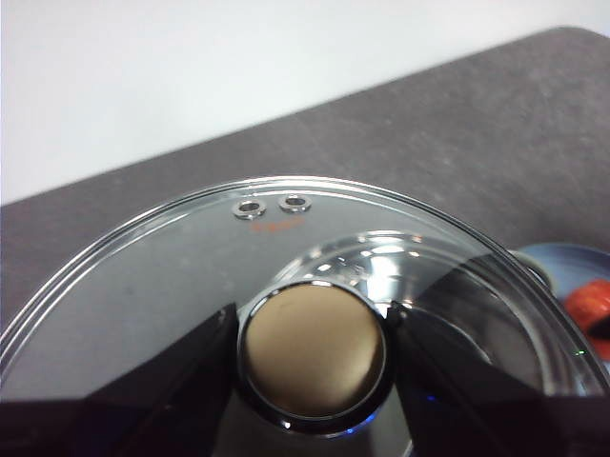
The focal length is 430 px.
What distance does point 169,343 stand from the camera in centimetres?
15.8

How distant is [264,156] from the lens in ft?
2.522

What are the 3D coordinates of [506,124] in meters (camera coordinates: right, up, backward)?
(0.342, 0.185, -0.766)

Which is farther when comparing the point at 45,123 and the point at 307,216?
the point at 45,123

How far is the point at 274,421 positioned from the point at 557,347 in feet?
0.368

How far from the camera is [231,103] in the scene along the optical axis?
799mm

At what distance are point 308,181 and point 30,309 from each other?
127 millimetres

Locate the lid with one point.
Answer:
(172, 258)

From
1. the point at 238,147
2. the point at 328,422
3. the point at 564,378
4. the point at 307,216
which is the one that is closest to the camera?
the point at 328,422

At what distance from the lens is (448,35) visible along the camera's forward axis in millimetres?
927

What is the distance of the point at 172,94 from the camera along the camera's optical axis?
742 millimetres

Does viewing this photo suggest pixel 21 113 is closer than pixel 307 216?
No

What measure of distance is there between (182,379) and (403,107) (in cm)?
83.4

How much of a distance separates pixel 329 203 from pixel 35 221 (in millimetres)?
666

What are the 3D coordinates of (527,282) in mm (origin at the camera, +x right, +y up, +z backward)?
(85, -21, -171)

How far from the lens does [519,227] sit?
23.01 inches

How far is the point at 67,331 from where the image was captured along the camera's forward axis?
169 mm

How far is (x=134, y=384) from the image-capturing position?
3.34 inches
